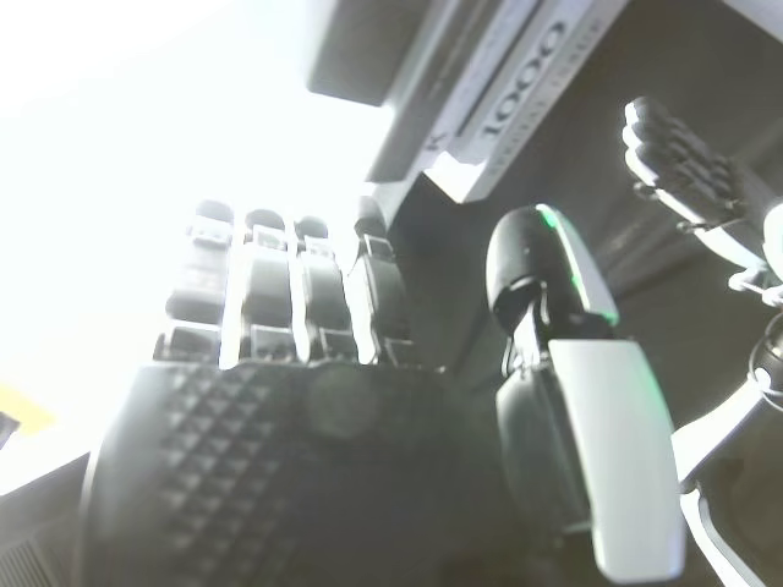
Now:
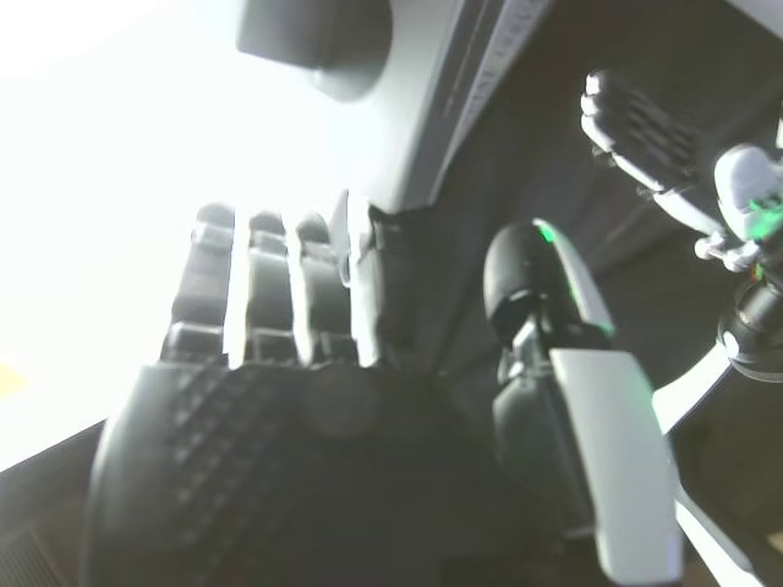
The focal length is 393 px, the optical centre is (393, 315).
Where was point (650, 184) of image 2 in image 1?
[692, 217]
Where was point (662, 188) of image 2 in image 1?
[703, 222]
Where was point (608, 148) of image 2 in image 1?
[652, 183]
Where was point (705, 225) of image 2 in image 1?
[744, 259]
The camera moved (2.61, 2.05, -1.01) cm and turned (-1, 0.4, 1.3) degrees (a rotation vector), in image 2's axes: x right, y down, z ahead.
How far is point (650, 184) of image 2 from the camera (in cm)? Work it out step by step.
Match in image 1: (692, 217)
Lens distortion: too large to triangulate
Depth by eye ≈ 31.3 cm
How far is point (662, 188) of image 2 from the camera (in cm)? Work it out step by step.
Match in image 1: (703, 222)
Lens distortion: too large to triangulate
Depth by eye ≈ 31.3 cm
